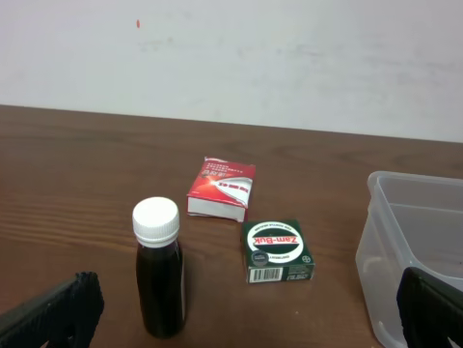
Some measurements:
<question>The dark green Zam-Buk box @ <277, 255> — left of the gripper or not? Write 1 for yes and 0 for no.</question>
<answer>0</answer>
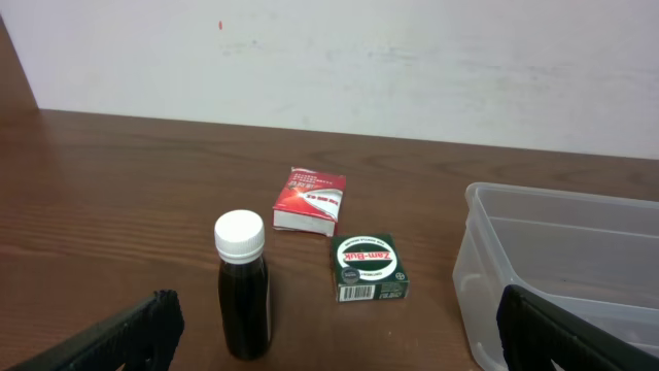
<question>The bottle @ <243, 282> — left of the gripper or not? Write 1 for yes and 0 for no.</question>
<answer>1</answer>
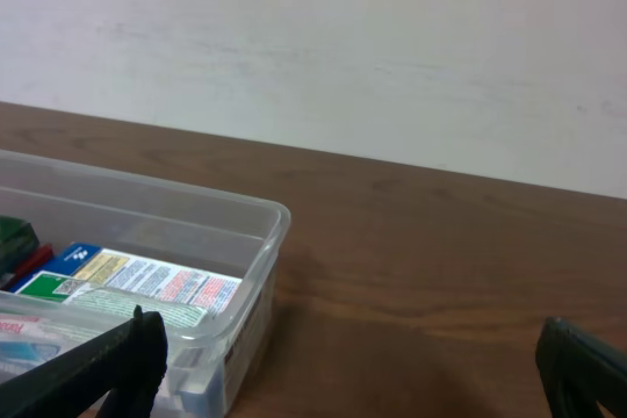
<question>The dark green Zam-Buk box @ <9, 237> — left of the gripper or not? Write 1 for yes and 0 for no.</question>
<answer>1</answer>
